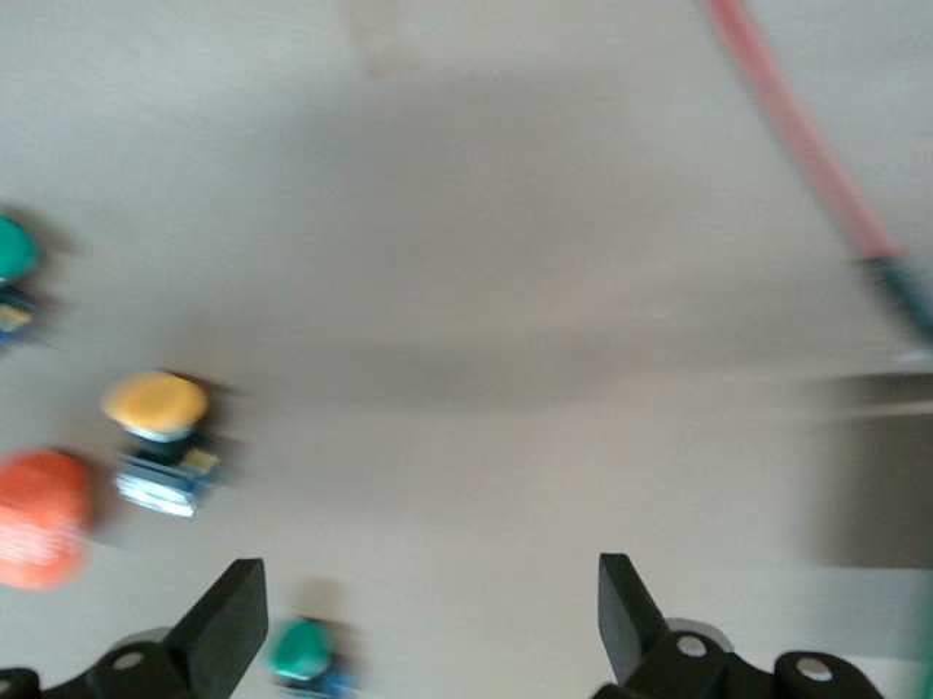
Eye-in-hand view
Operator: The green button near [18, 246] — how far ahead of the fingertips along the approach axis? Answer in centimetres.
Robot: 10.9cm
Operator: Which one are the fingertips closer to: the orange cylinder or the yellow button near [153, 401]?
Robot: The yellow button
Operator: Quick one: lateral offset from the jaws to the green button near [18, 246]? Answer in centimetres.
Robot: 20.3cm to the left
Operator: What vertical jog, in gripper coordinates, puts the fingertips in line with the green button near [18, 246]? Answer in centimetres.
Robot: 10.4cm up
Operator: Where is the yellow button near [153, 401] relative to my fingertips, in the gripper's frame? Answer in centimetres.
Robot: 15.2cm to the left; 2.8cm up; 12.6cm forward
